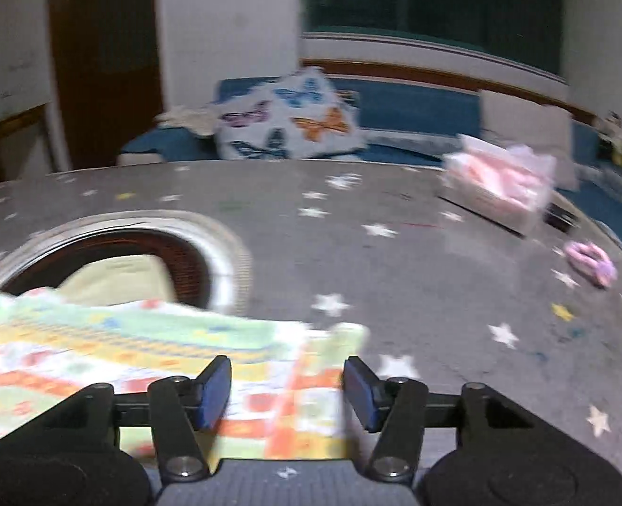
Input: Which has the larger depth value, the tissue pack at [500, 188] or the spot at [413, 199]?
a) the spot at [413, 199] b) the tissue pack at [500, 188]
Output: a
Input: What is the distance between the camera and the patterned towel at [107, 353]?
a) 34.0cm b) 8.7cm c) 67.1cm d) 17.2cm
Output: d
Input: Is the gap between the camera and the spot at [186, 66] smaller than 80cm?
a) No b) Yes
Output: a
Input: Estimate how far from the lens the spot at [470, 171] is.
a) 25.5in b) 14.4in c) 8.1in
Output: b
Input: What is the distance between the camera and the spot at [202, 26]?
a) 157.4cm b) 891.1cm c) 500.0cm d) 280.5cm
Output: a
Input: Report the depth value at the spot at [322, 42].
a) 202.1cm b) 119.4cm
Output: a
